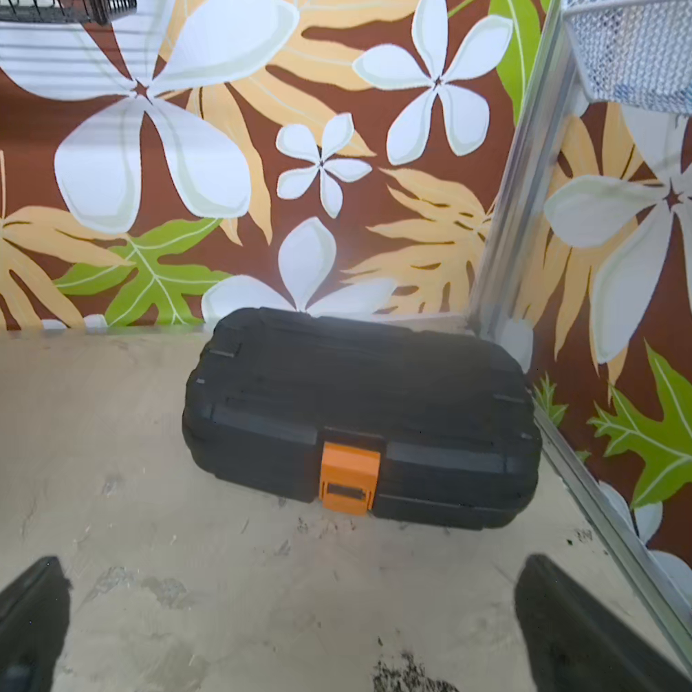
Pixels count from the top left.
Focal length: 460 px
Please work out how wide the orange latch is. (Unit: inches) Format: JSON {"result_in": 1.4}
